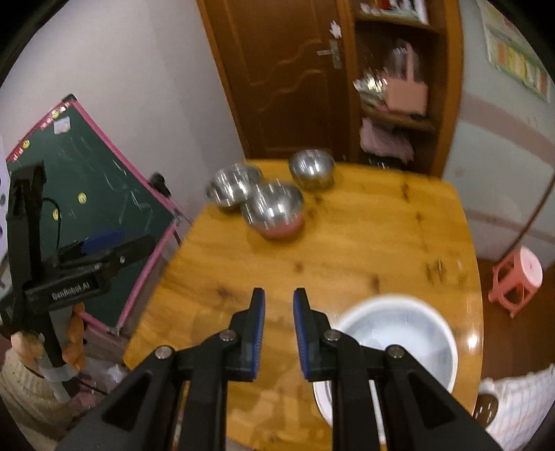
(1) From the camera, how far is pixel (334,124) in inches? Return JSON.
Solution: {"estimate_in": 49.8}
(2) Less than 80in between the lens and pixel (173,101)? Return JSON.
Solution: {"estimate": true}
(3) Measure how far pixel (247,145) and pixel (334,124) are from each other. I need it in inches. Return JSON.
Solution: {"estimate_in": 28.7}
(4) Depth to pixel (295,111), please. I need it in inches. Return JSON.
Solution: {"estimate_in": 49.9}
(5) Of the two, pixel (212,338) and pixel (448,177), which one is farther back? Return JSON.
Solution: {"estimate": "pixel (448,177)"}
(6) How far into the scene is pixel (247,145), counting from the camera in inches? Return JSON.
Solution: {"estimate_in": 63.8}
(7) Need depth of pixel (393,335) from the camera. I need it in inches. Return JSON.
Solution: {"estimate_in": 10.5}
(8) Find the distance between pixel (173,101) and pixel (212,338). I need it in inches. Return JSON.
Solution: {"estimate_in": 49.1}
